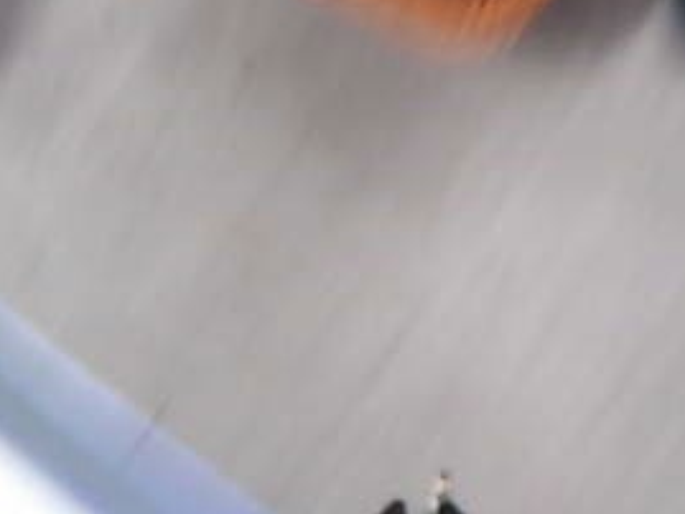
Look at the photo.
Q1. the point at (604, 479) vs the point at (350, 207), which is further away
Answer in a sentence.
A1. Given the point at (604, 479) and the point at (350, 207), the farther one from the lens is the point at (350, 207).

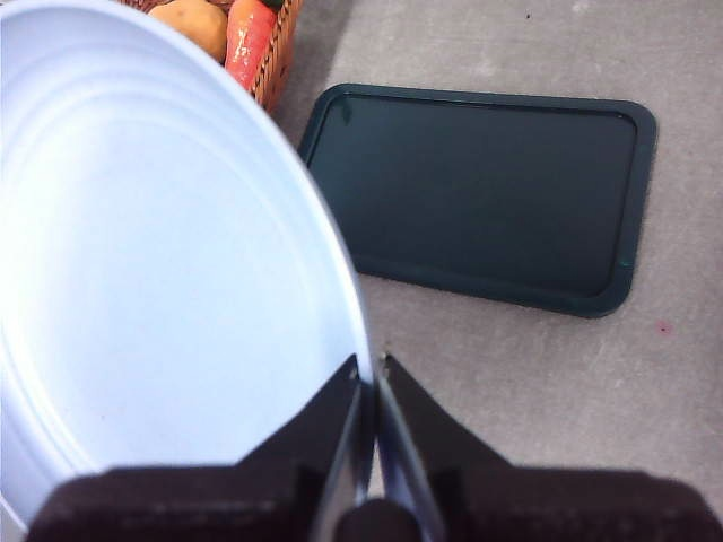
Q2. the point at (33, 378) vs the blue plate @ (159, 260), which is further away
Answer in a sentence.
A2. Given the point at (33, 378) and the blue plate @ (159, 260), the farther one from the lens is the point at (33, 378).

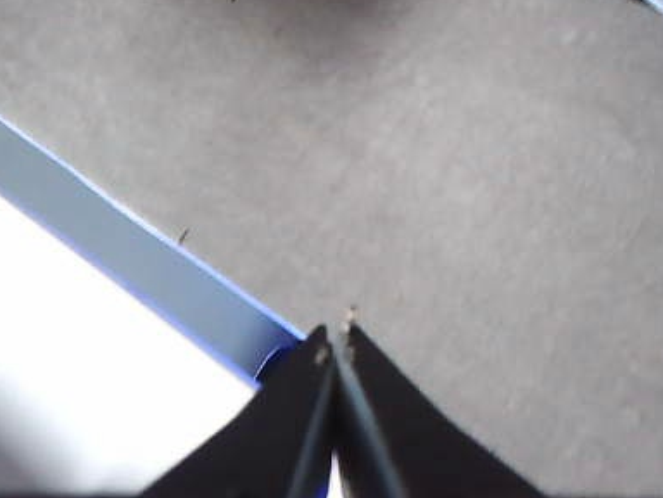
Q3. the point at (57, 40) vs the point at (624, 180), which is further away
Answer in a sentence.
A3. Given the point at (57, 40) and the point at (624, 180), the farther one from the lens is the point at (57, 40).

